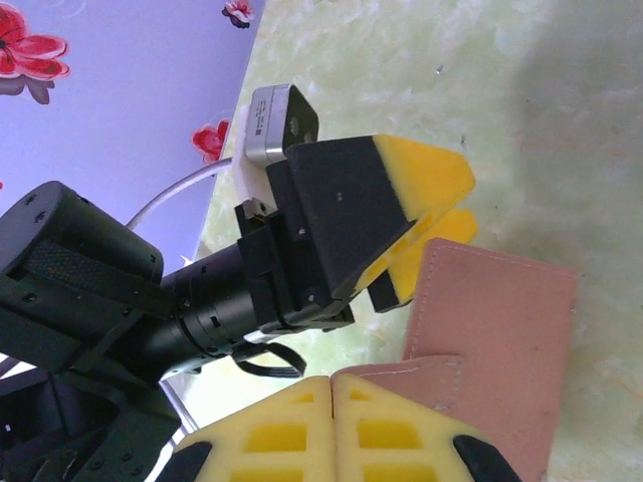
* **the point at (x=268, y=43) camera depth:** 17.4 inches
* **the point at (x=202, y=145) camera depth:** 21.5 inches
* **the point at (x=589, y=287) camera depth:** 8.0 inches
* **the point at (x=604, y=290) camera depth:** 7.8 inches
* **the point at (x=170, y=213) camera depth:** 21.3 inches
* **the point at (x=341, y=363) camera depth:** 12.3 inches
* **estimated 3D distance, the point at (x=170, y=213) to the point at (x=268, y=43):** 10.2 inches
* **the point at (x=229, y=294) depth estimate:** 7.2 inches
